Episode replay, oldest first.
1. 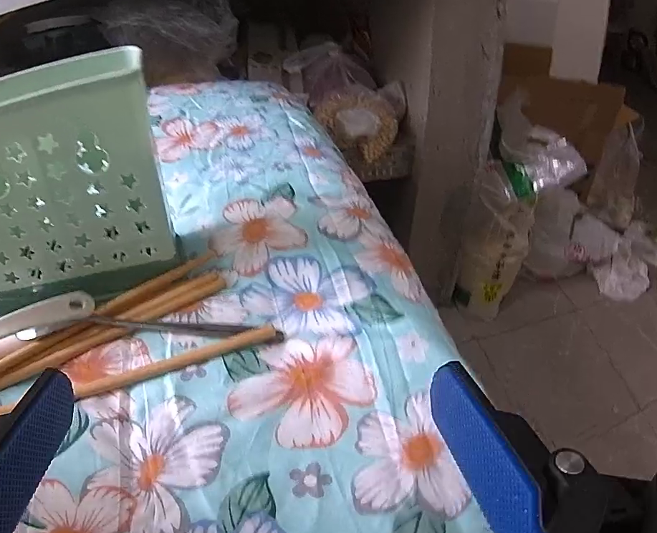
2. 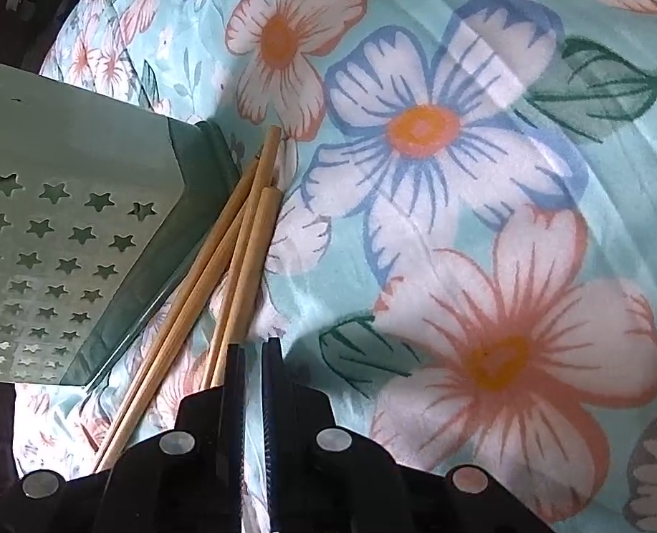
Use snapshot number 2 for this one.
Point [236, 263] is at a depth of 14.5 cm.
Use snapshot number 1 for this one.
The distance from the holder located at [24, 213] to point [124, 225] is 6.1 cm.
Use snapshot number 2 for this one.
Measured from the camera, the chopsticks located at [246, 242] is 14.3 cm away.
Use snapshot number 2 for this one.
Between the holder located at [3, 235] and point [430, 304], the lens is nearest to point [430, 304].
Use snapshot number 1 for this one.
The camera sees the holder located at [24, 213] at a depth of 20.4 cm.
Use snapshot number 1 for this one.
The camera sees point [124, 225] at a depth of 23.7 cm.
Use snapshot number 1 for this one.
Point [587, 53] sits 122.8 cm from the camera.
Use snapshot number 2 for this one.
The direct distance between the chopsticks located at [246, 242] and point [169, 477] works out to 8.6 cm.
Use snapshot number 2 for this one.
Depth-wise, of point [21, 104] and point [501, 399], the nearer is point [501, 399].
